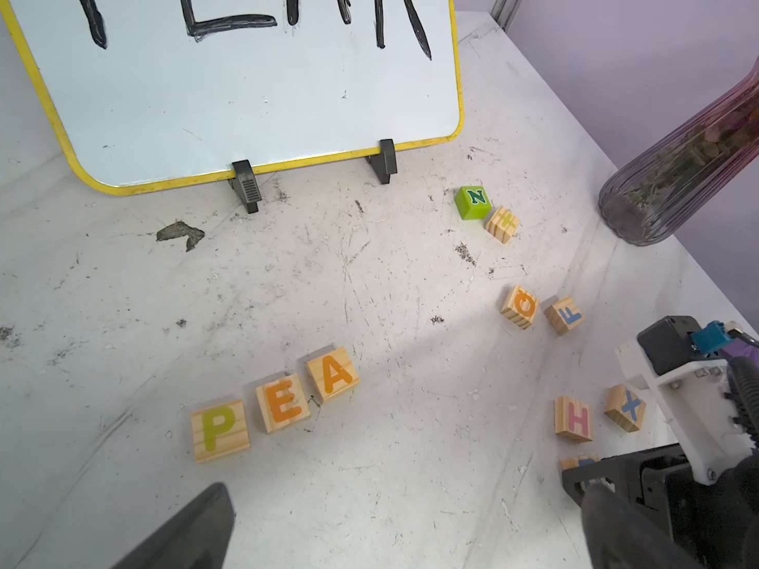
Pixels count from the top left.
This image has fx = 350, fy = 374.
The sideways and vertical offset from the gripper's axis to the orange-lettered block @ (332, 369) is 6 cm left and 7 cm down.
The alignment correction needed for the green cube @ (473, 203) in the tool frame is 7 cm right and 1 cm up.
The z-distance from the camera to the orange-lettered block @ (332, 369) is 26 cm.
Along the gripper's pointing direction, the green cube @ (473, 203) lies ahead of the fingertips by 32 cm.
